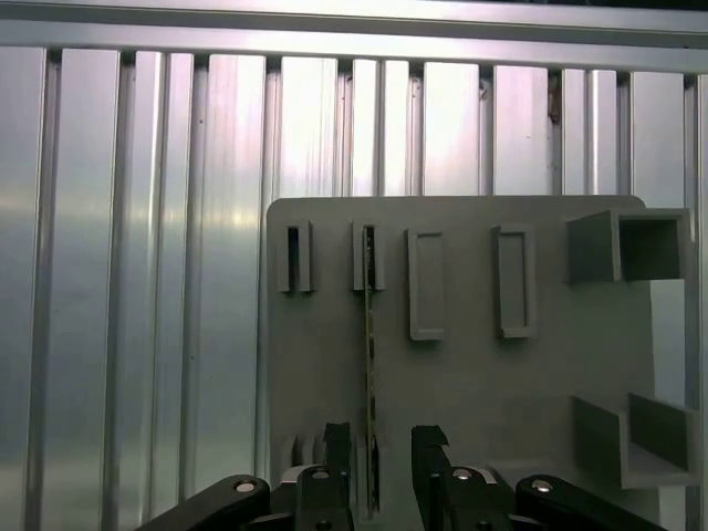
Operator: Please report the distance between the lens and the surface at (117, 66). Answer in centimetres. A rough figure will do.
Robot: approx. 24 cm
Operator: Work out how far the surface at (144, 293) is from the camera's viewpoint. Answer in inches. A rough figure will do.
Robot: approx. 9 in
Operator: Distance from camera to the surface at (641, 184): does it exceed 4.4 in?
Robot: yes
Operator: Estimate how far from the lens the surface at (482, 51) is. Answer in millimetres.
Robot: approx. 245 mm
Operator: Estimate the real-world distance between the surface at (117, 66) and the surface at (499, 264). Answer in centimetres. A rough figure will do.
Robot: approx. 23 cm
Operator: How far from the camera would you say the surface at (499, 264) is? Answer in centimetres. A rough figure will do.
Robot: approx. 23 cm
